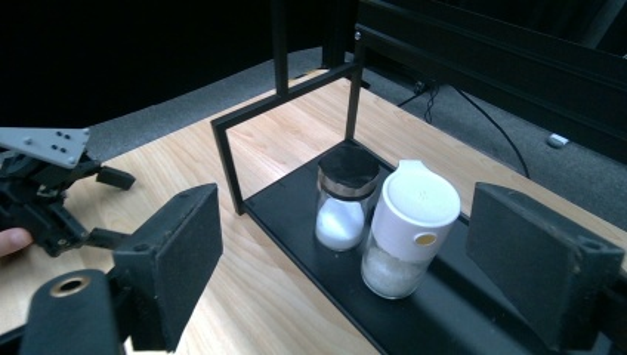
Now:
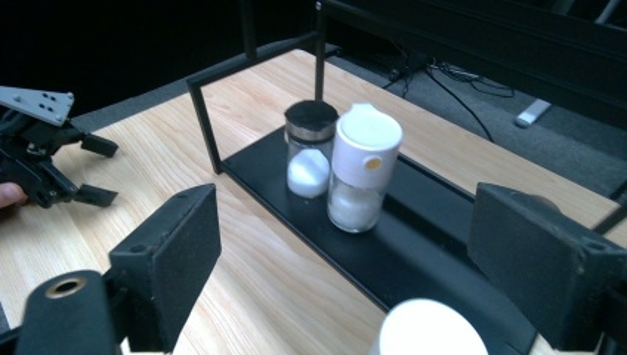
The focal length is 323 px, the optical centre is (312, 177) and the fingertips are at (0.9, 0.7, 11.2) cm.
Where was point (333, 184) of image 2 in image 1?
[370, 244]
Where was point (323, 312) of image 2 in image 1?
out of view
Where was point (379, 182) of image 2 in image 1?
[428, 256]
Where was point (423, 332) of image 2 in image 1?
out of view
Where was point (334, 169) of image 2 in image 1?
[375, 233]
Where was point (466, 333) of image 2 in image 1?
out of view
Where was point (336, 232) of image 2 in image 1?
[369, 296]
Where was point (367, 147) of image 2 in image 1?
[420, 222]
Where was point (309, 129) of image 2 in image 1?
[347, 186]
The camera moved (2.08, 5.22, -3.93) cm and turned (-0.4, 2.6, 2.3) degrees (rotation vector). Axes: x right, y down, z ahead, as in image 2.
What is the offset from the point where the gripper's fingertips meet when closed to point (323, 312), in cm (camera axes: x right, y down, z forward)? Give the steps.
Same point in image 1: out of view, so can't triangulate
Estimated depth ≈ 31.5 cm
Right of the camera ≈ 1.0 cm
Down from the camera ≈ 13.3 cm
From the fingertips = (right, down, depth) − fingertips = (1.0, 13.3, 31.5) − (0.9, 0.7, 11.2) = (0.1, 12.6, 20.3) cm
Between the fingers? no
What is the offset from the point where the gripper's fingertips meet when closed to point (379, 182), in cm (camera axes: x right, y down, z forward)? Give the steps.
Same point in image 1: (428, 256)
Lens distortion: small
With the camera's turn undone = (428, 256) rotated by (0.4, -2.6, -2.3) degrees = (414, 248)
Parallax in y = 248 − 182 = 66 px
Pixels from centre = 248 − 177 = 71 px
Depth = (focal length × move down − pixels from centre × move ahead) / parallax = (323 × 5.22 − 71 × (-3.93)) / 66 = (1686.06 − (-279.03)) / 66 = 1965.09 / 66 = 29.8 cm
Right of the camera = (x − centre x) × depth / focal length = (379 − 312) × 29.8 / 323 = 6.2 cm
Down from the camera = (y − centre y) × depth / focal length = (182 − 177) × 29.8 / 323 = 0.5 cm
From the fingertips = (right, down, depth) − fingertips = (6.2, 0.5, 29.8) − (0.9, 0.7, 11.2) = (5.3, -0.2, 18.6) cm
Between the fingers? no
